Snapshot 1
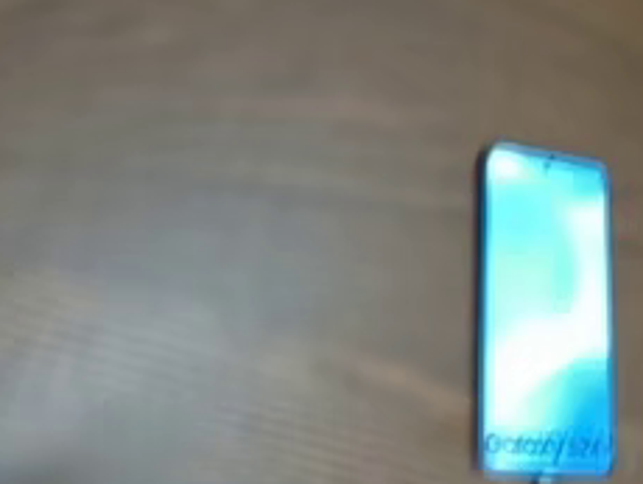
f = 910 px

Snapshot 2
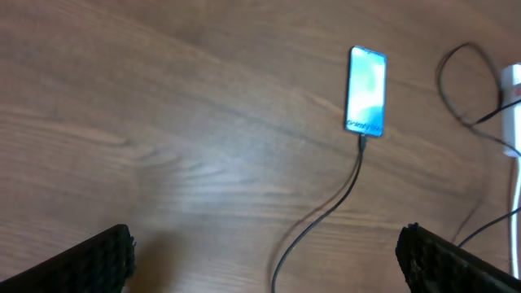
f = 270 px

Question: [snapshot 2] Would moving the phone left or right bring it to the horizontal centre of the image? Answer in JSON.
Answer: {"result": "left"}

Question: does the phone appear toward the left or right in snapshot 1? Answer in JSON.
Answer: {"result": "right"}

